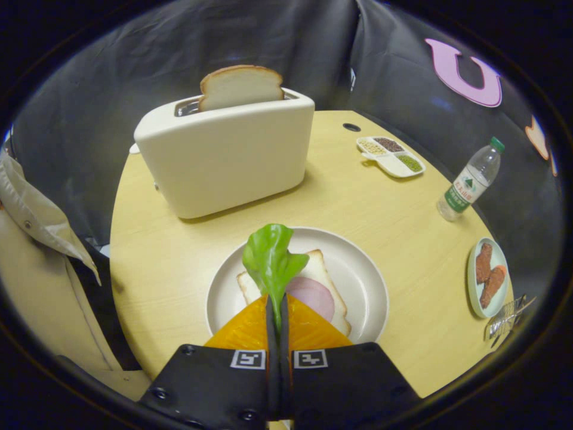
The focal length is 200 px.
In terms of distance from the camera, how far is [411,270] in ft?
0.814

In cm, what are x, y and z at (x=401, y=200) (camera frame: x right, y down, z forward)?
(22.2, -3.3, 33.2)

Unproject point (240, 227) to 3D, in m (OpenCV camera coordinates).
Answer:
(-0.065, 0.020, 0.275)

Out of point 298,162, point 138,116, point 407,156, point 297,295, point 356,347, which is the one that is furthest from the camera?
point 138,116

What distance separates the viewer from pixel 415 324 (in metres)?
0.193

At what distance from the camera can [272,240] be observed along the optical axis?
152 millimetres

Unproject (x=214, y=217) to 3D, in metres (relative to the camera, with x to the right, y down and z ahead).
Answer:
(-0.108, 0.004, 0.280)

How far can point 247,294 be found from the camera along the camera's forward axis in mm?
191

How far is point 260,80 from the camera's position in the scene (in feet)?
0.531

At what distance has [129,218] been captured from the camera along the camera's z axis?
0.879 feet

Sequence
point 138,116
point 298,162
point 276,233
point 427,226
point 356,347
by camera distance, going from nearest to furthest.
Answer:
point 356,347, point 276,233, point 298,162, point 427,226, point 138,116

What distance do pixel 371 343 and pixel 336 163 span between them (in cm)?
37.8

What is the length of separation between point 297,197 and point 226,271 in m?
0.178

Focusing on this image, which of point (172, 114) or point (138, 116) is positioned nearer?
point (172, 114)

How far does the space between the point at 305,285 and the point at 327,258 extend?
5.3 cm

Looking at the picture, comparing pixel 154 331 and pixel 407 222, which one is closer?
pixel 154 331

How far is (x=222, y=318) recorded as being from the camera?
0.594 feet

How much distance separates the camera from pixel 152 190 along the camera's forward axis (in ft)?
1.015

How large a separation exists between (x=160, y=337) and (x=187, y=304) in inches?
2.88

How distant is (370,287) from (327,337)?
0.509 ft

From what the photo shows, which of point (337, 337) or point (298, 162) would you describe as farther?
point (298, 162)

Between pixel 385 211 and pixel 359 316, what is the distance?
0.691 feet

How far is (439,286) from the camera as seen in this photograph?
8.93 inches
